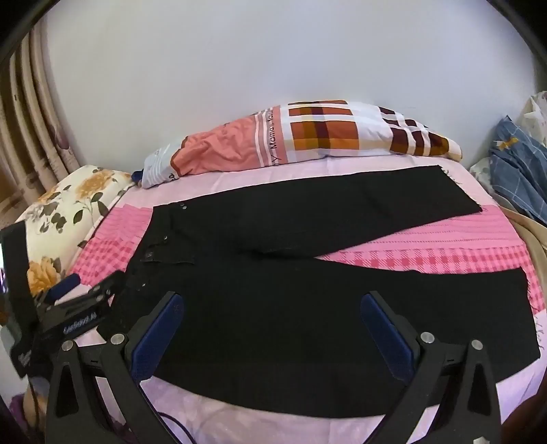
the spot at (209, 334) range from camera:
239 mm
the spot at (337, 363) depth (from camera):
191 mm
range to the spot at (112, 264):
375 mm
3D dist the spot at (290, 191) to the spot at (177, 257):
254 mm
